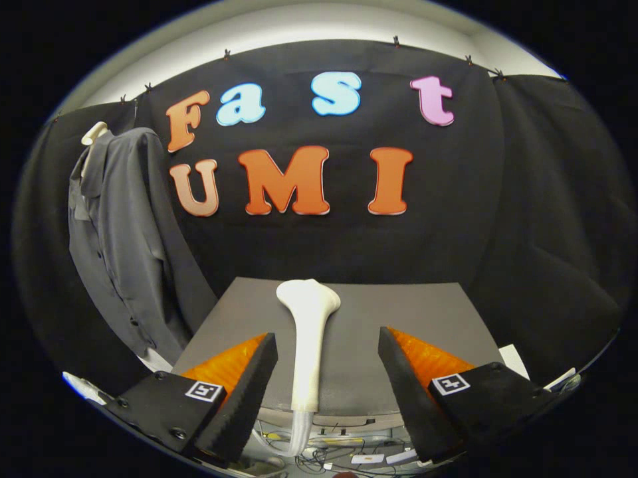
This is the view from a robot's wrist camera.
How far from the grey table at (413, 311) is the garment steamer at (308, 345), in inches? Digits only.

9.5

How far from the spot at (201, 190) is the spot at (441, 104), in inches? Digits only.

49.2

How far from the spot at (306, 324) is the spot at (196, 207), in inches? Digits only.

39.7

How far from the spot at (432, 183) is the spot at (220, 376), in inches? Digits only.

40.5

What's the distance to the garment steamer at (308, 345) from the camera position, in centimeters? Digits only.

29.5

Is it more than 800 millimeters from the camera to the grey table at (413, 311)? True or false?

False.

